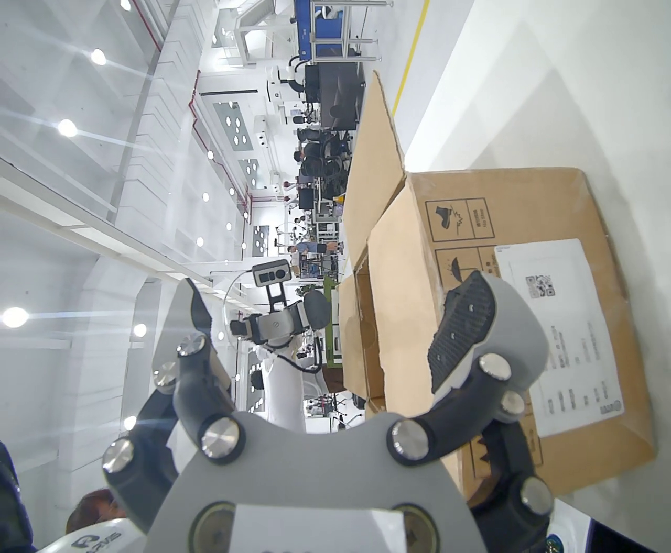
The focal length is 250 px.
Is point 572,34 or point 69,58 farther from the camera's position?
point 69,58

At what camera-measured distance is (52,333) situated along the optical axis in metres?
3.426

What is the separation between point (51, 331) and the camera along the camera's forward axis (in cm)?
342.0

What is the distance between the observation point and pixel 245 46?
486.2cm

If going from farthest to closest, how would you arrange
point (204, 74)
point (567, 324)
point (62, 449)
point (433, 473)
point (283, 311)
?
point (204, 74) > point (62, 449) > point (283, 311) > point (567, 324) > point (433, 473)

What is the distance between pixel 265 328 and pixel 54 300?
5.120m

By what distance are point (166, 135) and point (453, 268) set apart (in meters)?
6.506

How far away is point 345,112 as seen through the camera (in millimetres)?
3323

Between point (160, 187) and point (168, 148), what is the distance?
838mm

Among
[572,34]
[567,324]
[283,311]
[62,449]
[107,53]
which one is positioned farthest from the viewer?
[107,53]

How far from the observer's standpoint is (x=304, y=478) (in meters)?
0.051

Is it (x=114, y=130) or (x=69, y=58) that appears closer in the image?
(x=69, y=58)

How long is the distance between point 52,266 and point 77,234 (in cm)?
66.0

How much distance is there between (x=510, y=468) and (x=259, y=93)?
6.966 m

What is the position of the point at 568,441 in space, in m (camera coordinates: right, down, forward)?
(0.146, 0.105, 0.134)

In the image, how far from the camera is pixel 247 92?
5562 millimetres

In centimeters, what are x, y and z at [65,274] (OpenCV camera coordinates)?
(-413.3, 11.2, 372.3)

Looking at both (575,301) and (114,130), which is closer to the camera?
(575,301)

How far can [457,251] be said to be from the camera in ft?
0.530

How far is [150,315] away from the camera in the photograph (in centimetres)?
482.7

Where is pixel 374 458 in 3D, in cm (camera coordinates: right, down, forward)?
(1.1, 4.3, 5.4)

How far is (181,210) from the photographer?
5484 mm

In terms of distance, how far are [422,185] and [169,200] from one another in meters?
6.170
